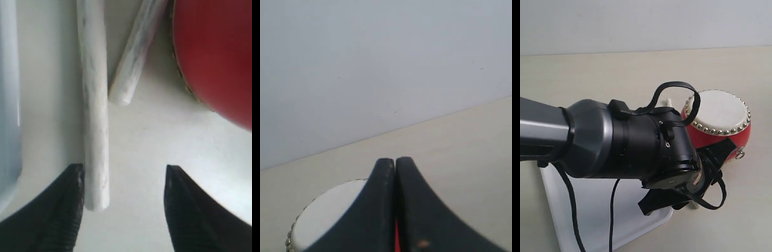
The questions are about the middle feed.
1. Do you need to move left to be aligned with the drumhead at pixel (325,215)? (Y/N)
Y
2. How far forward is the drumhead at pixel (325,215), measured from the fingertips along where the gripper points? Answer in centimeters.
16.3 cm or so.
